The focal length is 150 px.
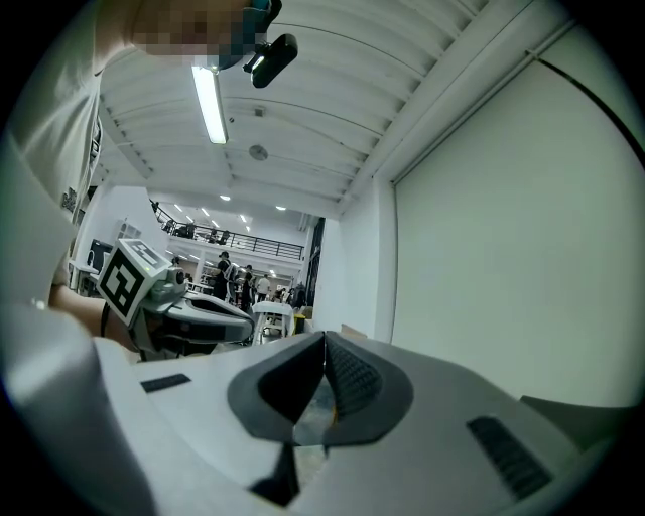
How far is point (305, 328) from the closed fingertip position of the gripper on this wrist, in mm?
3382

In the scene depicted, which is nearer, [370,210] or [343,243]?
[370,210]

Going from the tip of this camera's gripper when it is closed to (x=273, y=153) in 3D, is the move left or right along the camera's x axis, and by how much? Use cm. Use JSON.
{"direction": "left", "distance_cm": 68.9}

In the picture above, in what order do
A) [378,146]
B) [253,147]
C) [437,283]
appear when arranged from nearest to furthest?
[437,283] → [253,147] → [378,146]

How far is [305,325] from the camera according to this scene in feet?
10.424

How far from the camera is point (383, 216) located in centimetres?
148.5

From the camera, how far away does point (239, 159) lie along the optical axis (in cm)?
185.7

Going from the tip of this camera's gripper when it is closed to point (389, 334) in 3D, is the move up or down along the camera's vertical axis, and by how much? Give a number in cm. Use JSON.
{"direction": "down", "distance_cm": 60.2}

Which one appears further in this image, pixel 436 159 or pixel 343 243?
pixel 343 243

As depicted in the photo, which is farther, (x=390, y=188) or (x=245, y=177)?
(x=245, y=177)

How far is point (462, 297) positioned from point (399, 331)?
58.9 cm

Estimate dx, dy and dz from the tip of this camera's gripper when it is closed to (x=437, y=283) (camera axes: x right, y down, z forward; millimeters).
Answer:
(776, 119, 787)

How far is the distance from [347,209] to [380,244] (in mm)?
1375

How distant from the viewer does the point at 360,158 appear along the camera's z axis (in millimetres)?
1768

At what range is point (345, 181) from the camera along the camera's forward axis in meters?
2.241

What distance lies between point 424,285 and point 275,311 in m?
2.185

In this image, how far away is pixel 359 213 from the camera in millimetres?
2014

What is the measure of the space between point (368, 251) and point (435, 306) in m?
0.860

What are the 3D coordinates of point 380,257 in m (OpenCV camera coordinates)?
(0.511, -0.008, 1.353)

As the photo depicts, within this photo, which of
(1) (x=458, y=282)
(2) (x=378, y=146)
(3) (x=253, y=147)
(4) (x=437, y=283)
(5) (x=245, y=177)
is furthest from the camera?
(5) (x=245, y=177)

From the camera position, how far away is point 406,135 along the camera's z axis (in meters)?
1.117

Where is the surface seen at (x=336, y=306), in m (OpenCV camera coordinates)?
(0.164, 0.711, 2.168)

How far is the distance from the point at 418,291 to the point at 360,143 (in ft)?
5.659

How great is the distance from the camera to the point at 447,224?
0.888 metres

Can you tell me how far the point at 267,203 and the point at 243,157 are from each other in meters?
0.833

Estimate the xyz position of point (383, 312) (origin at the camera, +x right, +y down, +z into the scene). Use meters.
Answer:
(0.504, 0.470, 1.223)

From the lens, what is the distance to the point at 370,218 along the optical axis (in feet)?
5.423
